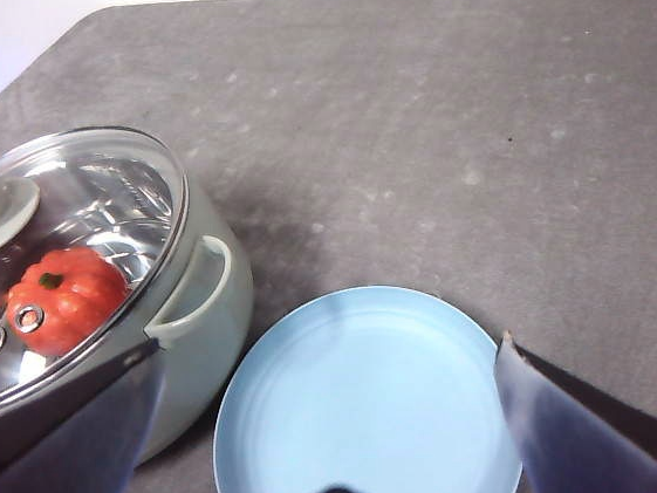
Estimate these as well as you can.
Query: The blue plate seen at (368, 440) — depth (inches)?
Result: The camera is 13.7 in from the blue plate seen at (368, 440).
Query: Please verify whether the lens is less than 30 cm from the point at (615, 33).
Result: No
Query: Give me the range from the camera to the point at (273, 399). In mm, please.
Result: The camera is 380 mm from the point at (273, 399).
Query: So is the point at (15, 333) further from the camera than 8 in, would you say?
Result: Yes
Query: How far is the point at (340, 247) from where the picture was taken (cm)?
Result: Close to 45.7 cm.
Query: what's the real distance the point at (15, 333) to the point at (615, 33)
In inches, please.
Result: My estimate is 23.6 in.
